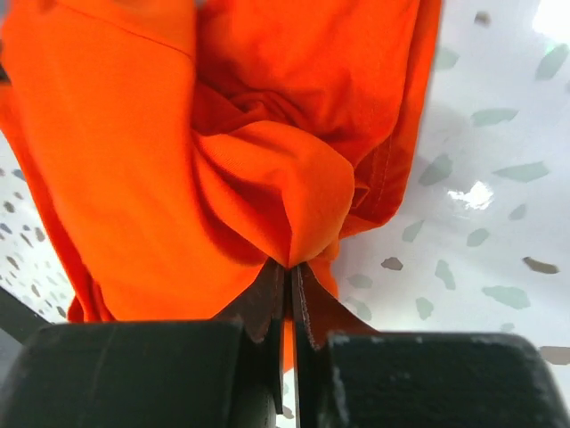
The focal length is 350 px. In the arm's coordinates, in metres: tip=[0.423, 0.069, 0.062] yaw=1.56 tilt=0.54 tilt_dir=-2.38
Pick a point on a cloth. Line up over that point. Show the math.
Cloth: pixel (194, 143)
Going straight down, the gripper lands at: (322, 216)
Gap right in the image: about -0.048 m
Gap up in the image: about 0.043 m
Image right, in the arm's axes = (cos(yaw), sin(yaw)) = (cos(1.56), sin(1.56)) = (0.011, 1.000)
Image up, in the arm's axes = (-sin(yaw), cos(yaw)) = (-1.000, 0.011)
Move = gap right * image right + gap up * image up = -0.048 * (0.011, 1.000) + 0.043 * (-1.000, 0.011) = (-0.044, -0.048) m
Target = tip + move = (0.423, 0.069) + (-0.044, -0.048) = (0.379, 0.021) m
Distance to move = sqrt((-0.044)^2 + (-0.048)^2) = 0.065 m
Lined up before the move (within 0.02 m)? 0.065 >= 0.02, so no
